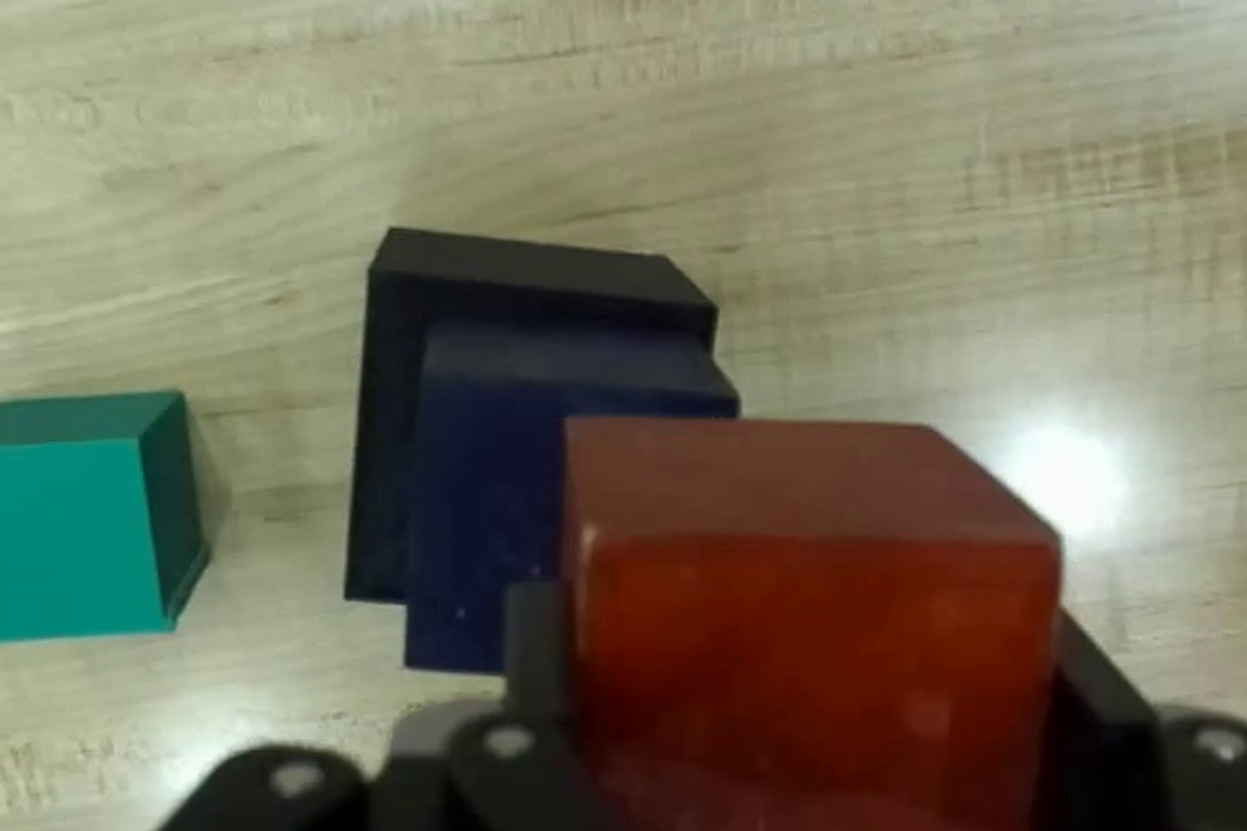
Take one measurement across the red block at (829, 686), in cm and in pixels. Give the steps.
Actual size ~ 5.0 cm
Opposite edges: (571, 680), (1047, 692)
Size in pixels = sqrt((1047 - 571)**2 + (692 - 680)**2) = 476 px
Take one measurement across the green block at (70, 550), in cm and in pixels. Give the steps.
Actual size ~ 5.6 cm
Opposite edges: (62, 398), (76, 637)
Size in pixels = sqrt((76 - 62)**2 + (637 - 398)**2) = 239 px
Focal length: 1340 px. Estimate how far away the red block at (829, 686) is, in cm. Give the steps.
Depth = focal length * actual size / size in pixels = 1340 * 5.0 / 476 = 14.1 cm
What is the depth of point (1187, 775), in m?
0.119
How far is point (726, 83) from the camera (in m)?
0.304
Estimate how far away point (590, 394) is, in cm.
20.8
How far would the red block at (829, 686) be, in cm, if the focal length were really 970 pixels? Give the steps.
Depth = focal length * actual size / size in pixels = 970 * 5.0 / 476 = 10.2 cm
